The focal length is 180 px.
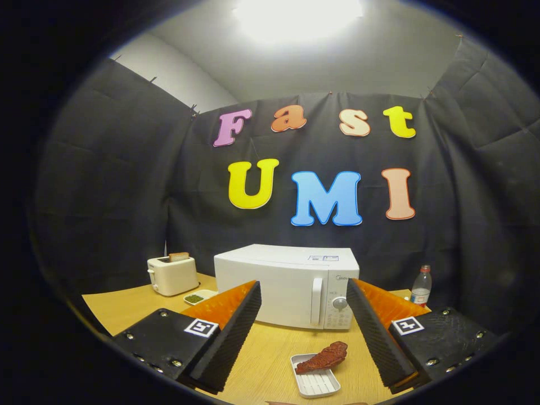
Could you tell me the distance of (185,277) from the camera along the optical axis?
672 mm

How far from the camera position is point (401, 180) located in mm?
744

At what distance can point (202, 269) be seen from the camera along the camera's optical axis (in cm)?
99.2

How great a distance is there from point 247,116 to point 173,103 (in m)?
0.680

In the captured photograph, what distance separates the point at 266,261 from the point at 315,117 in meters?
0.972

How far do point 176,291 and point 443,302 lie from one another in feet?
4.264

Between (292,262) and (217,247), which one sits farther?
(217,247)

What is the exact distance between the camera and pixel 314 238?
829mm

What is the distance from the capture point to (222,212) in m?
1.029

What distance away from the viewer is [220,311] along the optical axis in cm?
9.3

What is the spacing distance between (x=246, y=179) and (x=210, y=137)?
1.680 ft

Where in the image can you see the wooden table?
(120,309)

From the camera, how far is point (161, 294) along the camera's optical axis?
585 millimetres

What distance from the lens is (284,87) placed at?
2223 mm

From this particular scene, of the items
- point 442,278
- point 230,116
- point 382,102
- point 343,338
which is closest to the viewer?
point 343,338

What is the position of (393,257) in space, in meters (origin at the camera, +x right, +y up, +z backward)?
(0.562, -0.294, -0.679)

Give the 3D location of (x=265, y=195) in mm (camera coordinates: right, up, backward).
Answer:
(-26, 42, -963)

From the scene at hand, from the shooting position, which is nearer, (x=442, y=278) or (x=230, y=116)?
(x=442, y=278)
